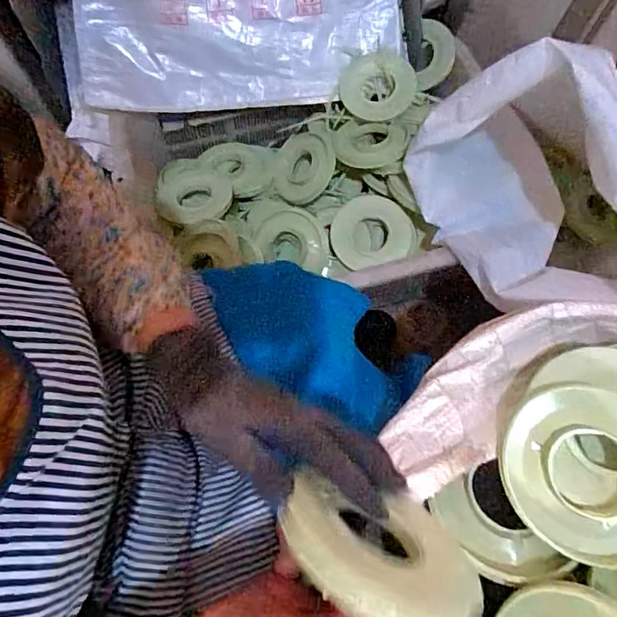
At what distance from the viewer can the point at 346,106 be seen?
0.823m

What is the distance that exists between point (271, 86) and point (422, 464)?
0.665 meters

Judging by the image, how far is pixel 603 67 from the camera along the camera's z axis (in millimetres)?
496

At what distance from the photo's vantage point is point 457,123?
643 mm

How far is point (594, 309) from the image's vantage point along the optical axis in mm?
466

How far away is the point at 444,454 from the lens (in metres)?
0.445

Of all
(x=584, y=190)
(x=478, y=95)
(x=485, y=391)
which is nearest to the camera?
(x=485, y=391)

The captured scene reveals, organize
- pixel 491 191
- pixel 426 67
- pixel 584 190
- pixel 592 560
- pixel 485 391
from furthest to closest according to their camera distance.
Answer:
1. pixel 584 190
2. pixel 426 67
3. pixel 491 191
4. pixel 485 391
5. pixel 592 560

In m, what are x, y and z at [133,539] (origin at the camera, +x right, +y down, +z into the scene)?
(-0.140, 0.174, 0.422)

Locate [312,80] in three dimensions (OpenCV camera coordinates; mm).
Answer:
(5, -418, 823)

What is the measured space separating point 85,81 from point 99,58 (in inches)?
1.97

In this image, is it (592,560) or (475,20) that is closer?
(592,560)

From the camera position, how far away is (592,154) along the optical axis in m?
0.538

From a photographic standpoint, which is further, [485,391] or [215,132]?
[215,132]

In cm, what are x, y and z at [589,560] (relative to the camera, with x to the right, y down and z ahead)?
(21.4, 18.4, 42.3)

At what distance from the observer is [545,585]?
42.3cm

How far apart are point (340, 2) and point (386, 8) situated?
3.30 inches

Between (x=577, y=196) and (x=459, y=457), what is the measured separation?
0.734 meters

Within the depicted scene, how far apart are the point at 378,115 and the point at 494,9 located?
0.315 m

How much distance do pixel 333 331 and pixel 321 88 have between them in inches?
19.72

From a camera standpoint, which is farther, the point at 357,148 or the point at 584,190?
the point at 584,190

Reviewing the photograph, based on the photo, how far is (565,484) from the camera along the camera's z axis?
444mm

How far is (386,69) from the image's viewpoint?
0.811 meters
